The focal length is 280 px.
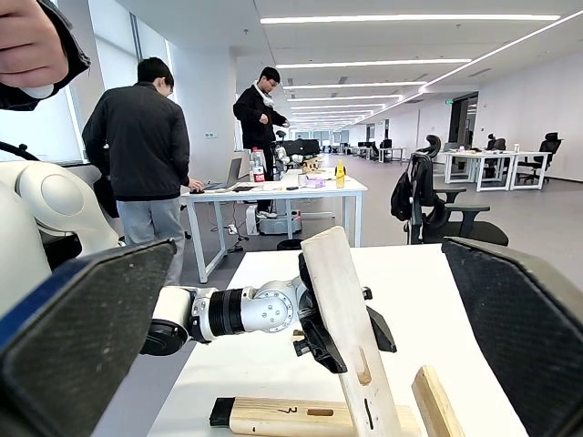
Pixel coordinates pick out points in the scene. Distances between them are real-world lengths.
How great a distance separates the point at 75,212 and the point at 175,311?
0.145 m

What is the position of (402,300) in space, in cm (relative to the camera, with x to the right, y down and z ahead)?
(21.9, 15.0, 60.1)

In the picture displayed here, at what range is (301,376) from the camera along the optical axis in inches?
16.45

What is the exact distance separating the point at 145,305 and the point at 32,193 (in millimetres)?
259

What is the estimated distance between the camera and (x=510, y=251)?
72 millimetres

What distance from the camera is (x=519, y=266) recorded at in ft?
0.211

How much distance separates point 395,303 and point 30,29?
64.5 centimetres

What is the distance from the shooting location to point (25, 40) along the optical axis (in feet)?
0.692

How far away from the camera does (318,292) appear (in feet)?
0.760

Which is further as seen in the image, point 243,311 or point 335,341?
point 243,311

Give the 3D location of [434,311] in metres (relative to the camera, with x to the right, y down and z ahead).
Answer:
(0.266, 0.160, 0.556)

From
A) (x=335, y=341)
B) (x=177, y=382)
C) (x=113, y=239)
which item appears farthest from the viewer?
(x=177, y=382)

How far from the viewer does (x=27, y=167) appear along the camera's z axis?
0.249m

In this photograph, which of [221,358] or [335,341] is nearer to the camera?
[335,341]

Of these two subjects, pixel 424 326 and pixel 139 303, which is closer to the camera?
pixel 139 303

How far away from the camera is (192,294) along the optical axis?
358 mm

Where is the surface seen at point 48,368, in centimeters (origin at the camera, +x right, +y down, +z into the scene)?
(-4.4, 2.4, 4.8)

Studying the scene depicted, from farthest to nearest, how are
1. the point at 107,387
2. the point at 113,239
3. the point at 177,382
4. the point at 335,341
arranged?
1. the point at 177,382
2. the point at 113,239
3. the point at 335,341
4. the point at 107,387

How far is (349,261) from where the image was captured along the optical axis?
24.7 centimetres

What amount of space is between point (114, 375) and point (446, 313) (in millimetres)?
601

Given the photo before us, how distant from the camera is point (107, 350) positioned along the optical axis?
0.063 m
